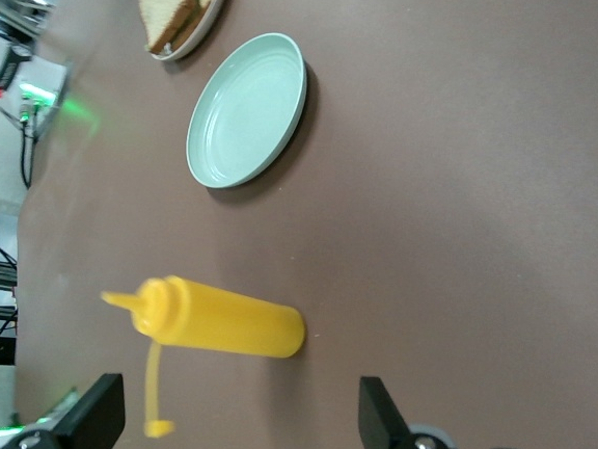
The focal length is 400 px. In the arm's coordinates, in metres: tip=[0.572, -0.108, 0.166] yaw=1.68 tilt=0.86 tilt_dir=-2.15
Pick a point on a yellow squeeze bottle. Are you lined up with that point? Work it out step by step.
Yellow squeeze bottle: pixel (180, 312)
Going straight down, the gripper lands at: (415, 388)
Error right in the picture ≈ -0.097 m
Error up in the picture ≈ 0.049 m
Picture right, in the arm's axes = (cos(yaw), sin(yaw)) = (cos(1.68), sin(1.68)) = (-0.109, 0.994)
Picture up, in the arm's axes = (-sin(yaw), cos(yaw)) = (-0.994, -0.109)
Move = error right × picture right + error up × picture up = -0.097 × (-0.109, 0.994) + 0.049 × (-0.994, -0.109) = (-0.038, -0.102) m
New position = tip + move = (0.572, -0.108) + (-0.038, -0.102) = (0.534, -0.210) m
Distance to move = √((-0.038)² + (-0.102)²) = 0.109 m
Lined up (within 0.02 m)? 0.109 ≥ 0.02, so no
